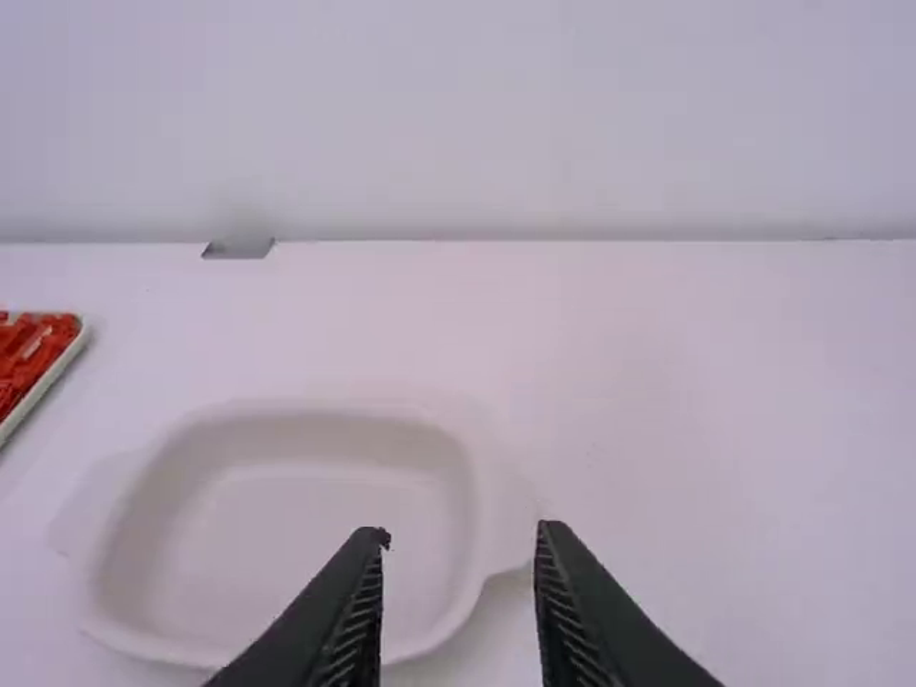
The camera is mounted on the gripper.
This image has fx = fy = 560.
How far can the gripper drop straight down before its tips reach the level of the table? 19.2 centimetres
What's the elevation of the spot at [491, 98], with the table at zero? 12.8 centimetres
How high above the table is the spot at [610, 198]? 3.5 centimetres
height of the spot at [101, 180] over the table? 5.7 centimetres
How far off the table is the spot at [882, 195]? 3.9 centimetres
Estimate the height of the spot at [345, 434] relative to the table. 2.1 centimetres
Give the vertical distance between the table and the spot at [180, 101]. 12.9 centimetres
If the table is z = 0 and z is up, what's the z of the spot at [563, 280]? 0.0 centimetres
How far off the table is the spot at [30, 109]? 12.4 centimetres
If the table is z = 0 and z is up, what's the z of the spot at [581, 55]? 16.2 centimetres
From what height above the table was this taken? 28.1 centimetres
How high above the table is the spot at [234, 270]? 0.0 centimetres
